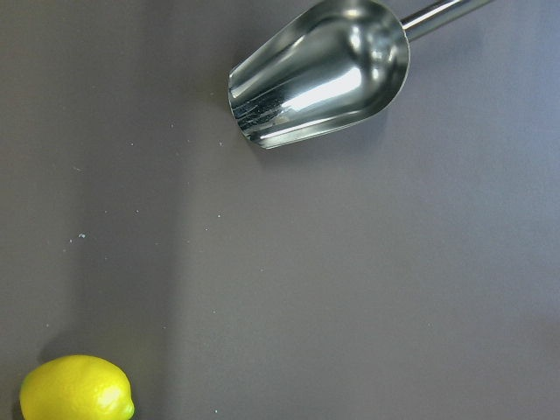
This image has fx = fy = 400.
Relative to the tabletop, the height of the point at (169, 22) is 0.0 centimetres.
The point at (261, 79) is 2.1 centimetres above the tabletop.
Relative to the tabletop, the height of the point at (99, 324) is 0.0 centimetres.
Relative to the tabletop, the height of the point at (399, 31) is 4.8 centimetres.
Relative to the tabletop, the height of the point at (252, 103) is 1.6 centimetres.
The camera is 35.7 centimetres above the tabletop.
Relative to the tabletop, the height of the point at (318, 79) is 2.5 centimetres.
